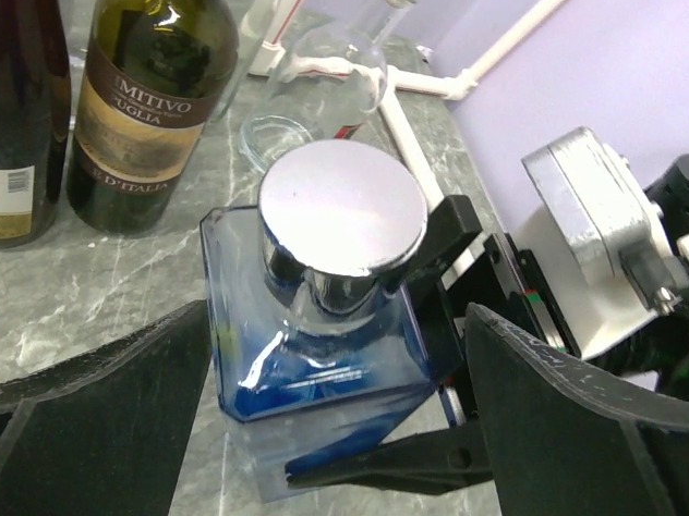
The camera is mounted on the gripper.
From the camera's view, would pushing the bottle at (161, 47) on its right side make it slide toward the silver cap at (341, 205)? no
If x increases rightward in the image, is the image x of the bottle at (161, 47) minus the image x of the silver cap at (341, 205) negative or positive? negative
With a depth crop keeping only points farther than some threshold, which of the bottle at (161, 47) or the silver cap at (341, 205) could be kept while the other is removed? the bottle
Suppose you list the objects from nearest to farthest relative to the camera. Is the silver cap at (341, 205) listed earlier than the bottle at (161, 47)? yes
